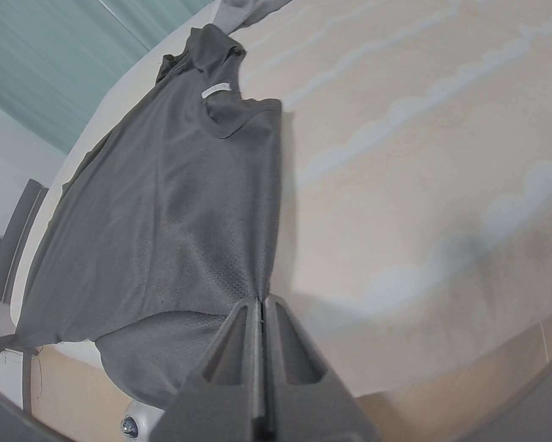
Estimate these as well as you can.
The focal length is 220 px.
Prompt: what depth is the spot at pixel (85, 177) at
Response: Close to 324mm.

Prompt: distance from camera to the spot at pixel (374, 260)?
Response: It's 94mm away.

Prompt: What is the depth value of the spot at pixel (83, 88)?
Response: I'd say 1211mm.

